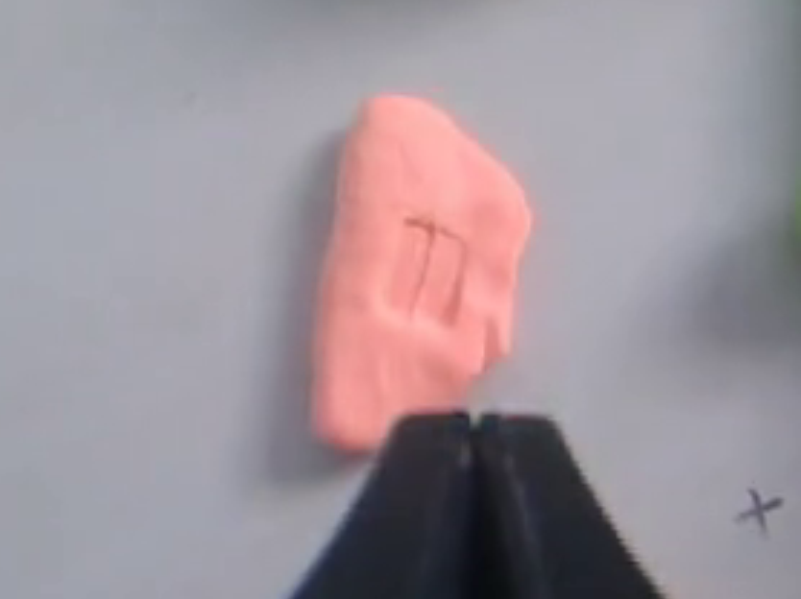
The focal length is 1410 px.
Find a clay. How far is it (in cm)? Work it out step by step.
Position in the image: (419, 269)
Edge pixels: (319, 264), (516, 295)
Apparent size = sqrt((516 - 319)**2 + (295 - 264)**2) = 199 px
Actual size ~ 4.4 cm
Distance from the camera = focal length * actual size / apparent size = 1410 * 4.4 / 199 = 31.2 cm
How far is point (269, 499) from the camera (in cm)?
30.6
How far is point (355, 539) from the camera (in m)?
0.093
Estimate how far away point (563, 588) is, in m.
0.087
